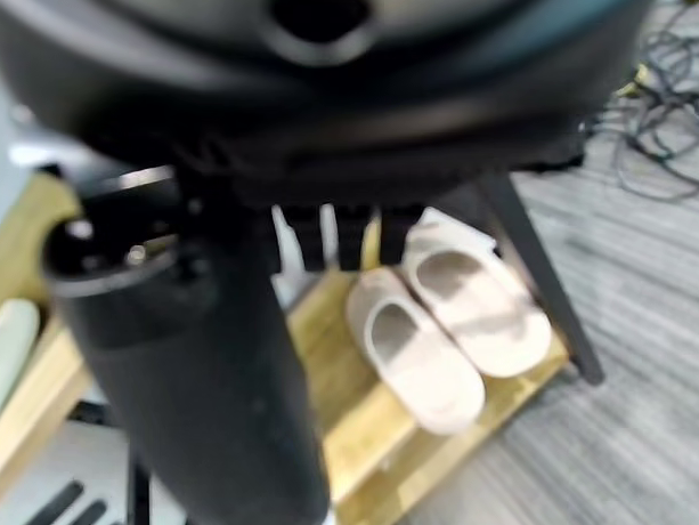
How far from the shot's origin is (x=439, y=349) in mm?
396

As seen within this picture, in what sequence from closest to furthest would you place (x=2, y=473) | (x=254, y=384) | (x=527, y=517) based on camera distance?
(x=254, y=384)
(x=2, y=473)
(x=527, y=517)

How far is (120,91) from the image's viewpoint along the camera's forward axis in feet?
0.144

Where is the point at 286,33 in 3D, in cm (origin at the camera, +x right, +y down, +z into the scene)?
(-0.8, -2.8, 4.2)

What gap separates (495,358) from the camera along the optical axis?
0.357m

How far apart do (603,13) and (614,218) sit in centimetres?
71.3

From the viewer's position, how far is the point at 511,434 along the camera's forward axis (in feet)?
1.844

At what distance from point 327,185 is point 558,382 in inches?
24.93

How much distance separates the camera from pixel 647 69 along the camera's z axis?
0.683 m

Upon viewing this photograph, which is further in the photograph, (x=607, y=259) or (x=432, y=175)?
(x=607, y=259)

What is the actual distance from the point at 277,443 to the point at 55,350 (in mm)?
289

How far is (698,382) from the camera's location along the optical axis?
448mm

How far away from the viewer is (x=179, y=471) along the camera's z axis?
0.066m

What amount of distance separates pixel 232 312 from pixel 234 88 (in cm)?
3.7

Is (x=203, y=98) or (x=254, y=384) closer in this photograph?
(x=203, y=98)

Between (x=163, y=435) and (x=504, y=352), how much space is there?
355 millimetres

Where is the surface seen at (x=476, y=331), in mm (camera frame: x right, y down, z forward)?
(141, 77, 381)

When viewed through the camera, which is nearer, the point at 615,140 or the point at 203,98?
the point at 203,98

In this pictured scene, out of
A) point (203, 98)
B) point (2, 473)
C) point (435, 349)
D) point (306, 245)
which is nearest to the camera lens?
point (203, 98)

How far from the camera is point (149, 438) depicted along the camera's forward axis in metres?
0.064

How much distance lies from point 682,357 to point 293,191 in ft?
2.099

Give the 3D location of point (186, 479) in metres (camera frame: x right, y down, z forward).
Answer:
(-0.033, 0.043, 0.067)

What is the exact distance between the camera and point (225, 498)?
6.8 cm
